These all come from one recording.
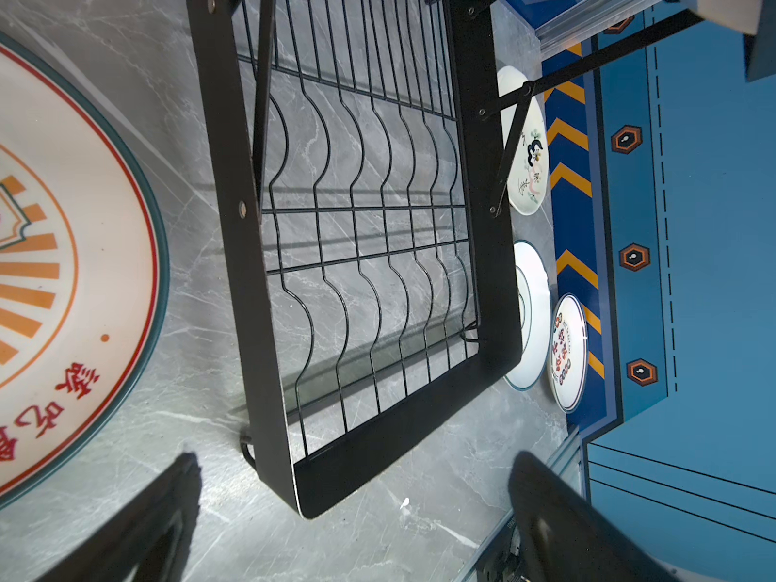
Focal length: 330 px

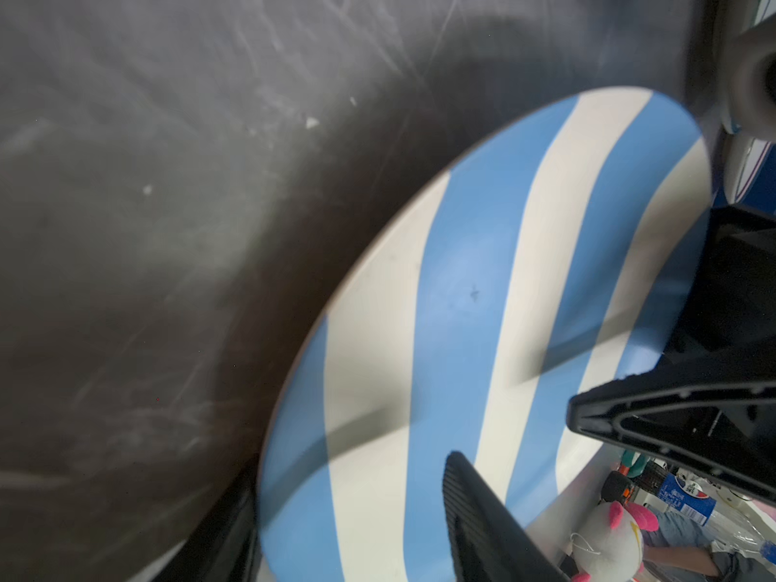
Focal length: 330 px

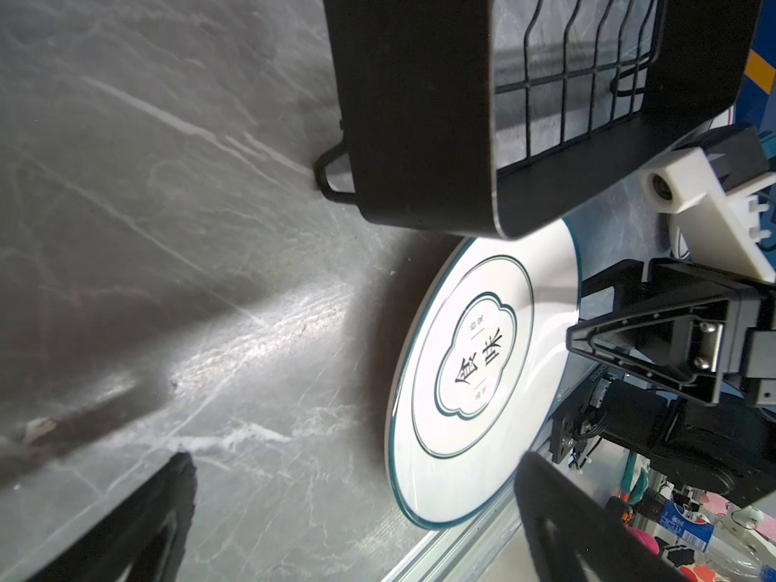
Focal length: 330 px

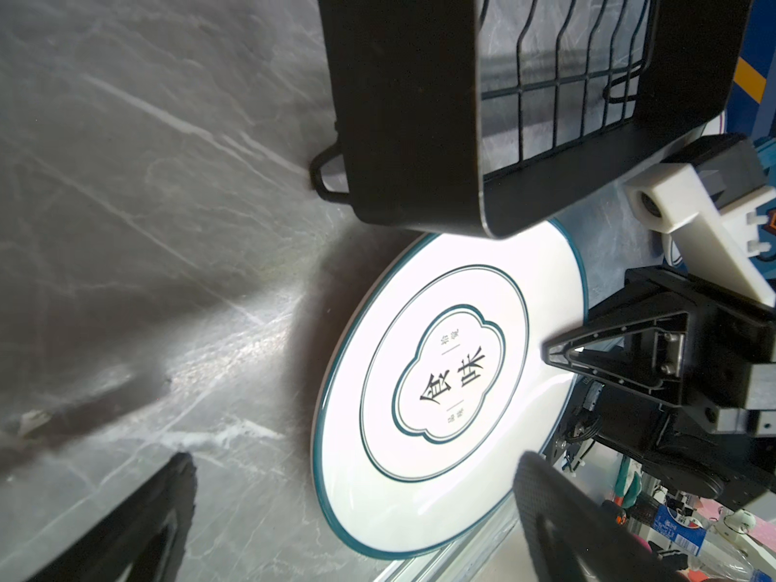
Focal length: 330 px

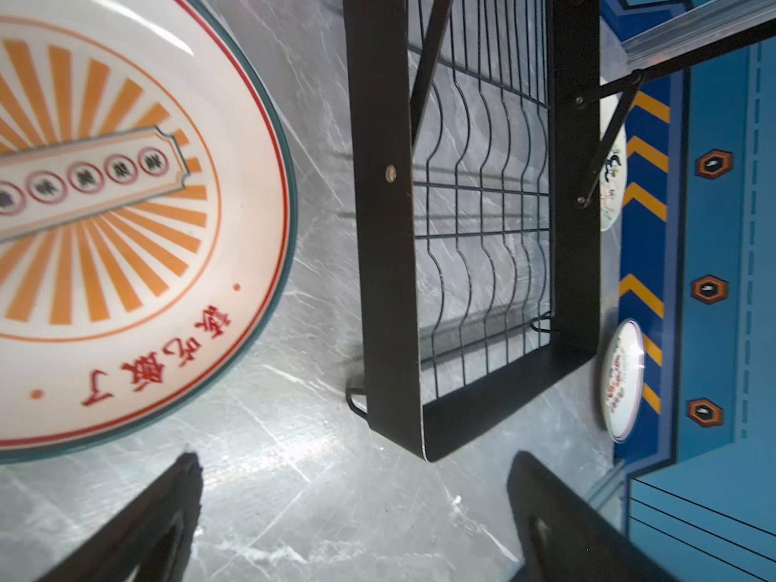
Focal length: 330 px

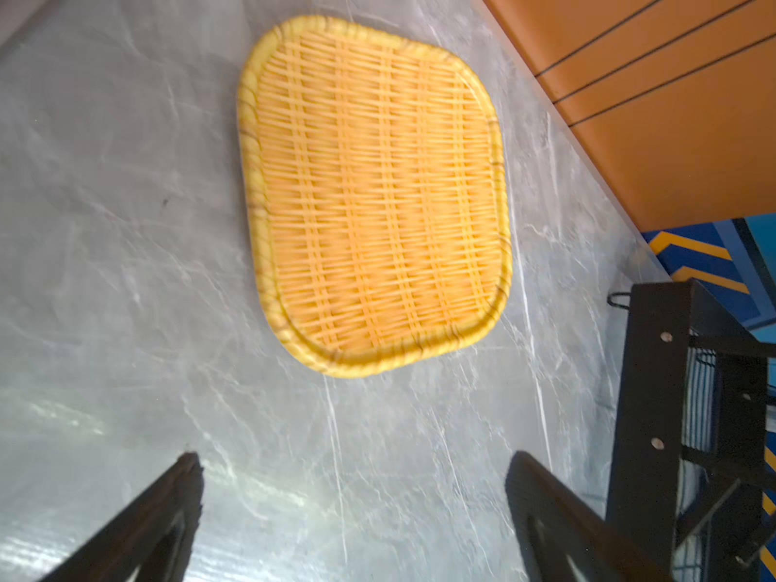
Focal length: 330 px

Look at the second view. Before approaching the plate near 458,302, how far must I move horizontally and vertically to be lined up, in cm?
Just 3.0 centimetres right and 4.1 centimetres up.

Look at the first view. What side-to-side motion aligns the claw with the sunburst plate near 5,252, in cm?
It's 16.0 centimetres left.

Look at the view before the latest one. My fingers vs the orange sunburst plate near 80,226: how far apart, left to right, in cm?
Around 12.2 centimetres left.

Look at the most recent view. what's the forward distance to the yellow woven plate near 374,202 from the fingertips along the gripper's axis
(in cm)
Approximately 16.0 centimetres.

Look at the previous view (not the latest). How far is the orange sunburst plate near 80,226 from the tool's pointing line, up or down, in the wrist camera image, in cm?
You need 4.4 centimetres up.

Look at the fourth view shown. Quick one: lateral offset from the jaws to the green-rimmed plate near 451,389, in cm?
Roughly 6.0 centimetres right for the green-rimmed plate near 451,389.

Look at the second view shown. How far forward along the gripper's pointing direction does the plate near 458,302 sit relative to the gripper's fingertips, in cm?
Approximately 2.1 centimetres.

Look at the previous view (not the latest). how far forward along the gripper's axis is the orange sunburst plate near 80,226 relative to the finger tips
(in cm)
The orange sunburst plate near 80,226: 8.1 centimetres.

